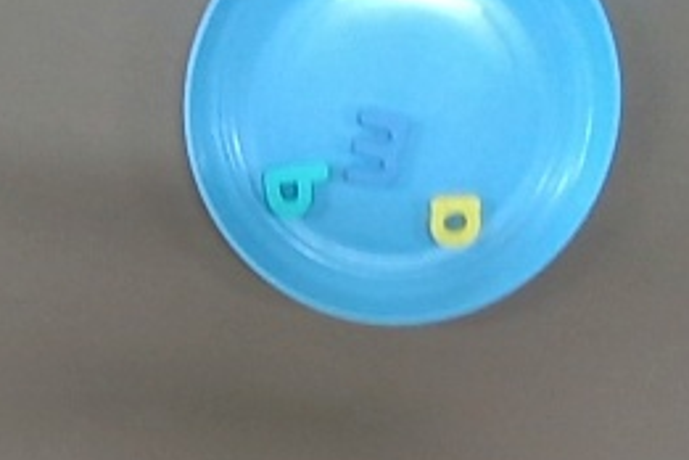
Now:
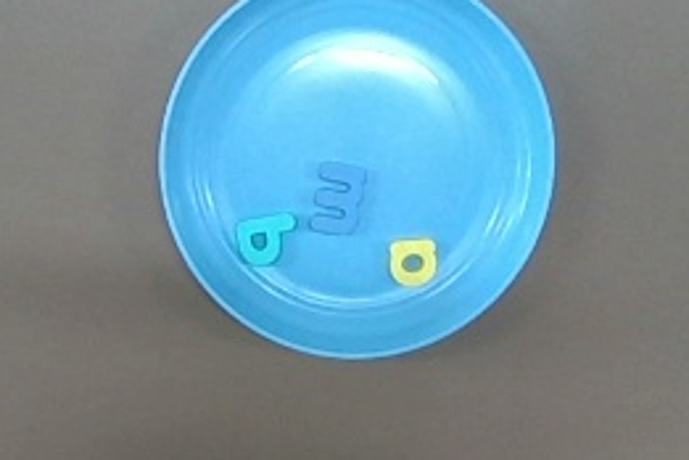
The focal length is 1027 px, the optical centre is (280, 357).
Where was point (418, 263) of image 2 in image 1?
[461, 222]
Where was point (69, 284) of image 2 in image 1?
[79, 227]
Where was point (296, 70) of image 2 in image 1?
[341, 1]
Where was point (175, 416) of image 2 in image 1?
[188, 374]
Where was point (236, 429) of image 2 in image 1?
[252, 391]
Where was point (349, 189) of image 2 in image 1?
[391, 137]
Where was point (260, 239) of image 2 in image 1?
[290, 189]
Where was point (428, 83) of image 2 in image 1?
[485, 24]
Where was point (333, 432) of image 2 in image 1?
[357, 398]
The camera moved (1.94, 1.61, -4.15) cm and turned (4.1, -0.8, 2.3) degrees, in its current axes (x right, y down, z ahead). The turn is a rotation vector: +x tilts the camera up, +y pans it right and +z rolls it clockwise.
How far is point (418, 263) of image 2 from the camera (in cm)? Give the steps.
Match in image 1: (461, 222)
Lens distortion: small
Corrected for the turn = (461, 222) rotated by (-4.1, 0.8, -2.3) degrees = (470, 289)
Shift in x = 470 - 418 = 52 px
Pixels from centre = 470 - 280 = 190 px
Depth = (focal length * move right - pixels from centre * move ahead) / shift = (1027 * 1.94 - 190 * (-4.15)) / 52 = (1992.38 - (-788.5)) / 52 = 2780.88 / 52 = 53.5 cm
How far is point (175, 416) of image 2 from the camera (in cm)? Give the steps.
Match in image 1: (188, 374)
Lens distortion: small
Corrected for the turn = (188, 374) rotated by (-4.1, 0.8, -2.3) degrees = (204, 451)
Shift in y = 451 - 416 = 35 px
Pixels from centre = 451 - 357 = 94 px
Depth = (focal length * move down - pixels from centre * move ahead) / shift = (1027 * 1.61 - 94 * (-4.15)) / 35 = (1653.47 - (-390.1)) / 35 = 2043.57 / 35 = 58.4 cm
